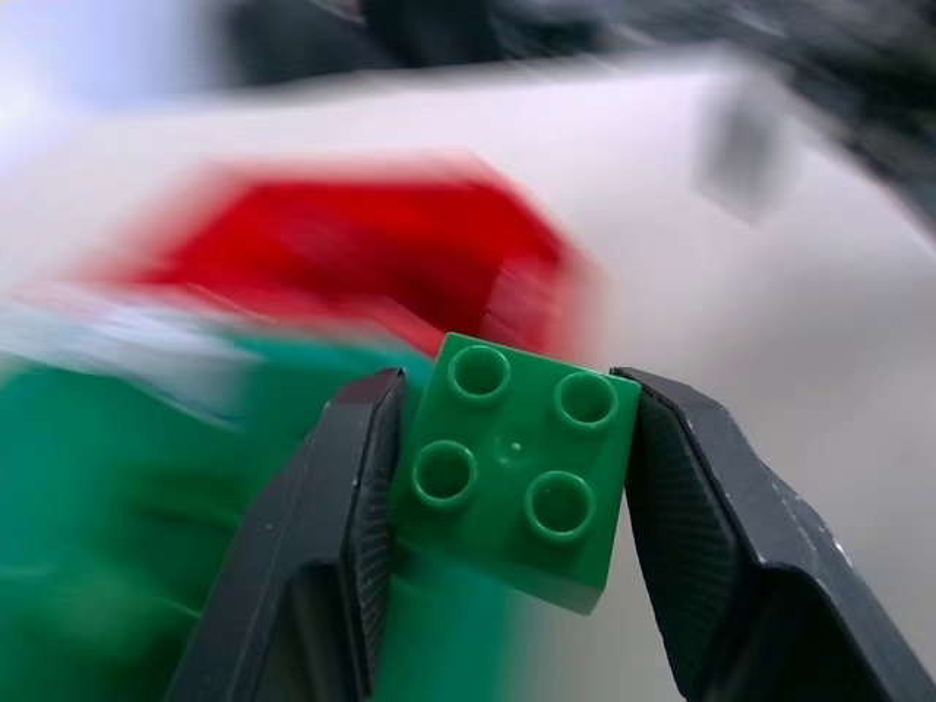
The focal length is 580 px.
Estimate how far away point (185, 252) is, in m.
0.237
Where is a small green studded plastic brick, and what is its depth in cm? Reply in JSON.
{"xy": [515, 465], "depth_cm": 8.4}
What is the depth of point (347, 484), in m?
0.066
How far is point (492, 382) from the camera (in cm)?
9.1
